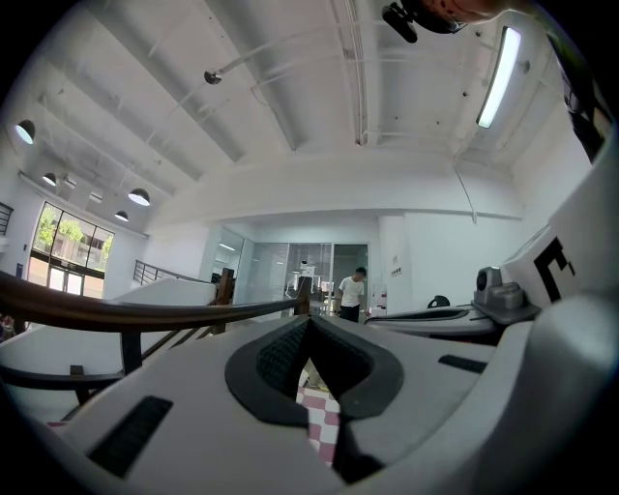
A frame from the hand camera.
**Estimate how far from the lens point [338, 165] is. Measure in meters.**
Approx. 2.067 meters.

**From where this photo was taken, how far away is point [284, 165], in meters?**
Approx. 2.404 meters.

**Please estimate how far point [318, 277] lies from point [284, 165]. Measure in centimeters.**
Approx. 265.4 centimeters.

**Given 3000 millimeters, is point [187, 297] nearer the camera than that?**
Yes.

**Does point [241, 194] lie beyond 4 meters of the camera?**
No.

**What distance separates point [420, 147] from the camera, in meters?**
Approx. 1.761 meters.

